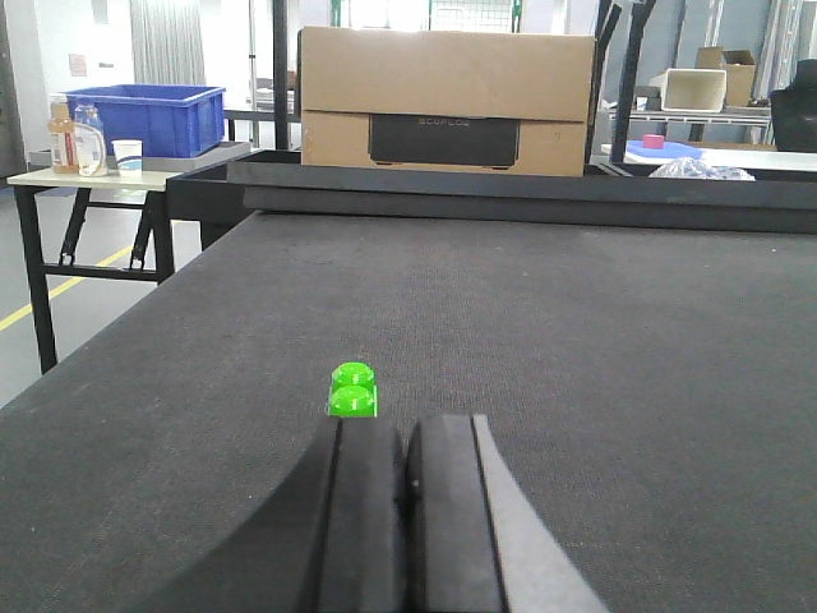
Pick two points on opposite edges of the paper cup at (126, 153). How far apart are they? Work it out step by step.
True size ≈ 8.0 cm
Endpoints: (126, 139), (128, 175)
Apparent size = sqrt((128 - 126)^2 + (175 - 139)^2) = 36 px
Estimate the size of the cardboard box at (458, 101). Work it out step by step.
True size ≈ 46.2 cm
Endpoints: (302, 96), (587, 106)
Apparent size = sqrt((587 - 302)^2 + (106 - 96)^2) = 285 px
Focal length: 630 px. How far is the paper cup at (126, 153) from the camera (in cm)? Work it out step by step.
Depth = focal length * true size / apparent size = 630 * 8.0 / 36 = 140.0 cm
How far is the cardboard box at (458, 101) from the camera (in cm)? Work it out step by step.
Depth = focal length * true size / apparent size = 630 * 46.2 / 285 = 102.1 cm
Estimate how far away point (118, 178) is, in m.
1.390
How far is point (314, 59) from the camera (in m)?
0.982
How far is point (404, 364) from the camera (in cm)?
53.2
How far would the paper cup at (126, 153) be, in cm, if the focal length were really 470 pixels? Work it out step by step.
Depth = focal length * true size / apparent size = 470 * 8.0 / 36 = 104.4 cm
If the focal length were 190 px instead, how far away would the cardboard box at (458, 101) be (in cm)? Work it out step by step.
Depth = focal length * true size / apparent size = 190 * 46.2 / 285 = 30.8 cm
